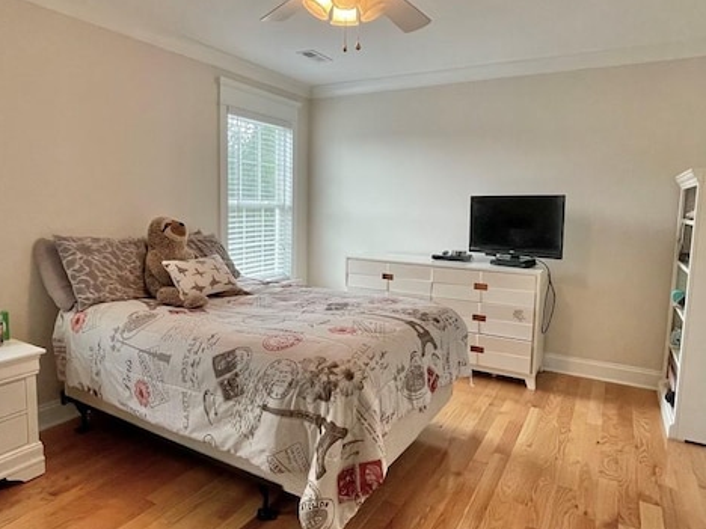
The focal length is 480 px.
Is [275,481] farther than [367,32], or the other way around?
[367,32]

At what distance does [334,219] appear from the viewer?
4707mm

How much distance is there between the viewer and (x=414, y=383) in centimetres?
215

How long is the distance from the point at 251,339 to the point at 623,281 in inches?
113

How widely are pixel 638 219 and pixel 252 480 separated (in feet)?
10.1

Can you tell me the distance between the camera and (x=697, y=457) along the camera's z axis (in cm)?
263

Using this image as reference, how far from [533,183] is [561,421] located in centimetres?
178

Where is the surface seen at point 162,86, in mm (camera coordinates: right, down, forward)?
(-1304, -1215, 3177)

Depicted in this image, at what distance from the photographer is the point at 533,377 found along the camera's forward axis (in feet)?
11.4

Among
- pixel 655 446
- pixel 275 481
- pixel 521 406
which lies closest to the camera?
pixel 275 481

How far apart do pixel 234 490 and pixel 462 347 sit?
4.47 ft

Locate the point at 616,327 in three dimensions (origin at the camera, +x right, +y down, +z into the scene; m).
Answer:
(1.93, 0.46, 3.64)

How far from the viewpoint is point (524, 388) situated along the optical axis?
3536 mm

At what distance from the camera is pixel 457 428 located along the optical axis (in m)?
2.88

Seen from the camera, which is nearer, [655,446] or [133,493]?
[133,493]

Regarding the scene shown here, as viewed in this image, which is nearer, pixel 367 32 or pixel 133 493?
pixel 133 493

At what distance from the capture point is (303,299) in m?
2.74

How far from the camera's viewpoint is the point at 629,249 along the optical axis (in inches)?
139

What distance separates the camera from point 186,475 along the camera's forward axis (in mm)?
2271

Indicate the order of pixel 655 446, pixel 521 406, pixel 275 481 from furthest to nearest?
pixel 521 406 > pixel 655 446 > pixel 275 481

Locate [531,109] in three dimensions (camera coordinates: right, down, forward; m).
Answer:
(1.38, -1.21, 3.75)

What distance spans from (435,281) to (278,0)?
2.19m

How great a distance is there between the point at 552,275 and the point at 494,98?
1476 millimetres
